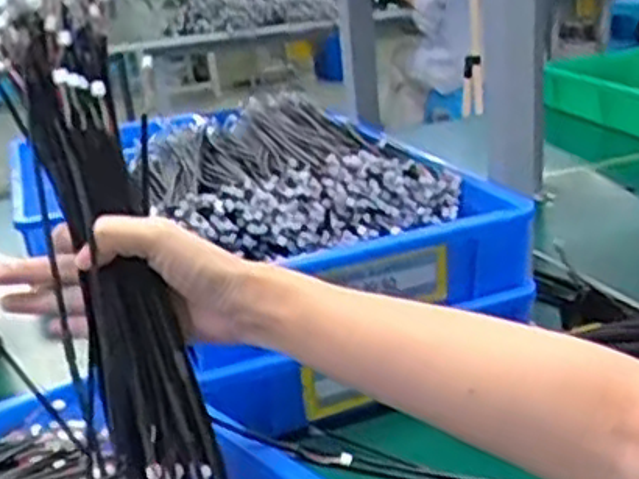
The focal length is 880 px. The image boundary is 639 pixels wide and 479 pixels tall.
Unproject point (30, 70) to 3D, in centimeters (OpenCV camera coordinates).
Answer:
(-14.3, -8.3, 45.6)

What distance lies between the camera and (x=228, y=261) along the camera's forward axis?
0.463 metres

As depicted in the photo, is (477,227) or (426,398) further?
(477,227)

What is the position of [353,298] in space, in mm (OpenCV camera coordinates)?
(17, 30, 448)

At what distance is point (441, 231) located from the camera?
0.645 m

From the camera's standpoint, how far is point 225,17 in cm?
278.6

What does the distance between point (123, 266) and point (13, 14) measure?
137mm

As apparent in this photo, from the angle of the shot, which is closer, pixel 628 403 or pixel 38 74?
pixel 628 403

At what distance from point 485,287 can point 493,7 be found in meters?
0.258

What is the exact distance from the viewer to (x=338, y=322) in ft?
1.452

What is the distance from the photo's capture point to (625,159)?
148.8 cm

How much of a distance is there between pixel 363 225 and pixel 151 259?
29.1 centimetres

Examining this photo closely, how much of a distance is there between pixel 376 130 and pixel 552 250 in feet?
0.791

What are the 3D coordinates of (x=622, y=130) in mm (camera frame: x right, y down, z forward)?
(513, -185, 1461)

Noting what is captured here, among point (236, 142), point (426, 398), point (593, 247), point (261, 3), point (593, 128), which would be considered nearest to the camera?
point (426, 398)

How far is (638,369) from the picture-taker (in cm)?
37.7

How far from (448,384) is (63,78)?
242mm

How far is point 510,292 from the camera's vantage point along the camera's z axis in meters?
0.694

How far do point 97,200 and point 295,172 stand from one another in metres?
0.285

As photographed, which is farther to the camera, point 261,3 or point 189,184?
point 261,3

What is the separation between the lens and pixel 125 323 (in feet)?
1.500

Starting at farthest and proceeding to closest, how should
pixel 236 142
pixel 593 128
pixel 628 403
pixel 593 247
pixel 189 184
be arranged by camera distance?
pixel 593 128
pixel 593 247
pixel 236 142
pixel 189 184
pixel 628 403

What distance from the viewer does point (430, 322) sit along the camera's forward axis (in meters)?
0.426
